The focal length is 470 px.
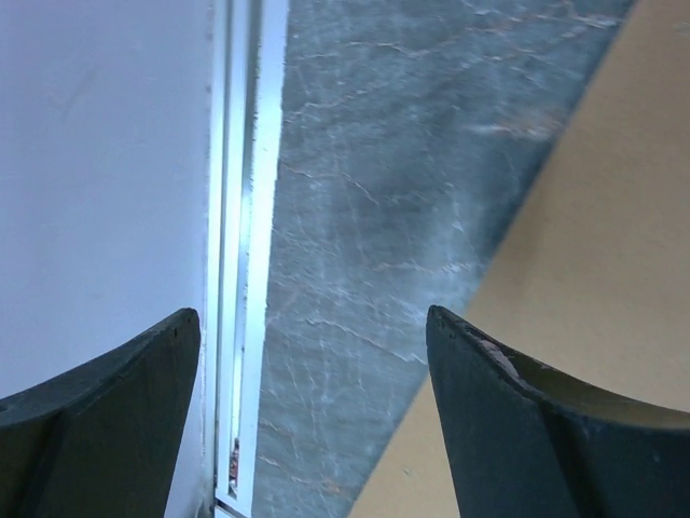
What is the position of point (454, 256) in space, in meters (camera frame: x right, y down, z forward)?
(0.043, -0.001, 0.188)

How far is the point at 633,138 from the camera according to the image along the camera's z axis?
15.0cm

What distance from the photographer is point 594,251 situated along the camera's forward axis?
0.16m

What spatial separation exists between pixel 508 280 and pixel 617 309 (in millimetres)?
37

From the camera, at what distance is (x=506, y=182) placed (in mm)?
171

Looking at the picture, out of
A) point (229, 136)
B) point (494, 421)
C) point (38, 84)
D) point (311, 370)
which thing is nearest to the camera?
point (494, 421)

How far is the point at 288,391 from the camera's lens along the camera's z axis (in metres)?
0.25

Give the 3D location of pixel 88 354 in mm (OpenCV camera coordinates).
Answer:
(-142, 53, 249)

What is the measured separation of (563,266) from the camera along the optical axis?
170mm

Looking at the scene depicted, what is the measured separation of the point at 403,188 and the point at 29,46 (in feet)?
0.53

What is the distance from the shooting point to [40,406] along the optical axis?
72 millimetres

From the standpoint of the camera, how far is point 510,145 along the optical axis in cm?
16.7

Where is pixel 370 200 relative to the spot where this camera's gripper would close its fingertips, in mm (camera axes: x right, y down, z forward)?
(21, -44, 49)

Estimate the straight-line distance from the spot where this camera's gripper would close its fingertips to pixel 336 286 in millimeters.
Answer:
69

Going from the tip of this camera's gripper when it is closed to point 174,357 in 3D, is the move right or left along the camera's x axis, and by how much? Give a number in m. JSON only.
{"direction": "left", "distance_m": 0.033}

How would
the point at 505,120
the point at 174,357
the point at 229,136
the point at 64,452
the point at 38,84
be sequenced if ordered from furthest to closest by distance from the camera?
the point at 229,136 > the point at 38,84 > the point at 505,120 > the point at 174,357 > the point at 64,452

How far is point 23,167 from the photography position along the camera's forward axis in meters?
0.19

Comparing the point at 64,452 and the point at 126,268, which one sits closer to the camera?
the point at 64,452

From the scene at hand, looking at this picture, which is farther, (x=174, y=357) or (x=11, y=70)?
(x=11, y=70)

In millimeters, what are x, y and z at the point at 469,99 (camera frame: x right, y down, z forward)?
(44, -57, 169)

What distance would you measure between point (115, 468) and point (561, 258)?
152 mm

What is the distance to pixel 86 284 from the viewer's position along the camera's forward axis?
236 mm

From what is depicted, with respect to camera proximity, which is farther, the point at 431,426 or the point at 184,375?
the point at 431,426

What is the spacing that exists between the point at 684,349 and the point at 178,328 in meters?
0.16

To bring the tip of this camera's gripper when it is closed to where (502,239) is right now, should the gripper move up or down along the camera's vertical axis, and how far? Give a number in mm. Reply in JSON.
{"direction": "up", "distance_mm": 27}

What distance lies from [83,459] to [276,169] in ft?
0.53

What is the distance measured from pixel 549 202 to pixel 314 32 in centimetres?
11.2
